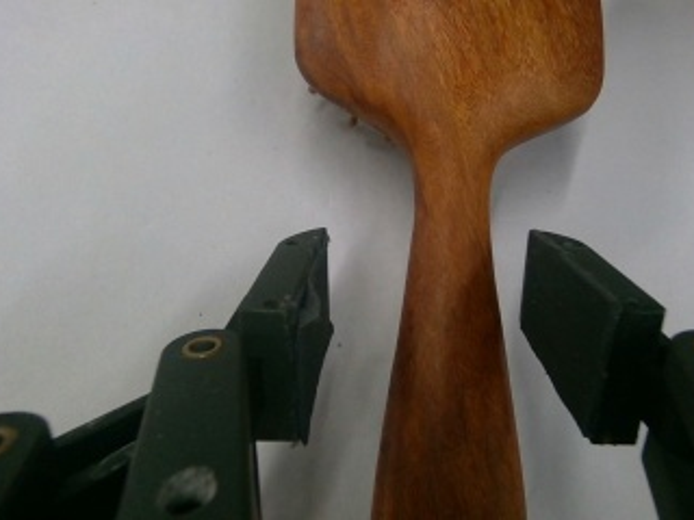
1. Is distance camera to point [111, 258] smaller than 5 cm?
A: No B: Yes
A
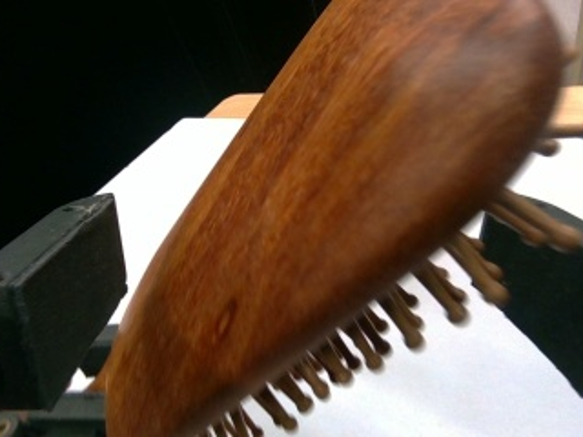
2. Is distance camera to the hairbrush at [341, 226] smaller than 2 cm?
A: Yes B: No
B
